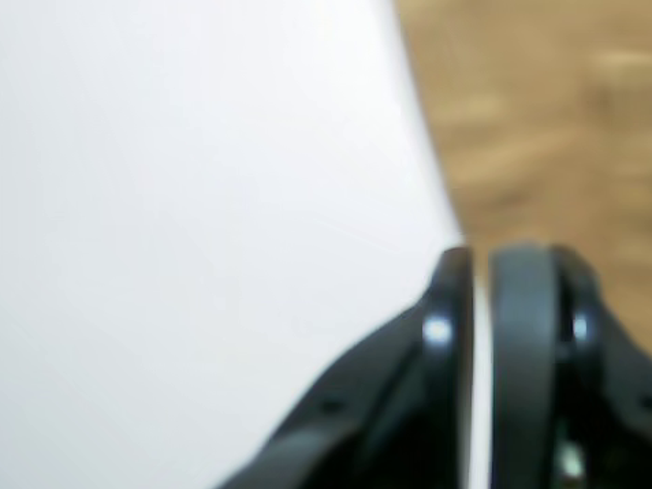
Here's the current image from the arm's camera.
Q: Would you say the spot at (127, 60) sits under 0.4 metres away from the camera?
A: Yes
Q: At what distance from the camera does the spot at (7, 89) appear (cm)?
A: Somewhere near 27.0 centimetres.
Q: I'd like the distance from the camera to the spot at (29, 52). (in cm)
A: Maybe 26.7 centimetres.
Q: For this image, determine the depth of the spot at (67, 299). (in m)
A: I'd estimate 0.253 metres.
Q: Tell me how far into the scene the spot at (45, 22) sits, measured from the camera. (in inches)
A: Depth: 10.4 inches.
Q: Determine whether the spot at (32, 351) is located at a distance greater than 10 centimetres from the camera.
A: Yes
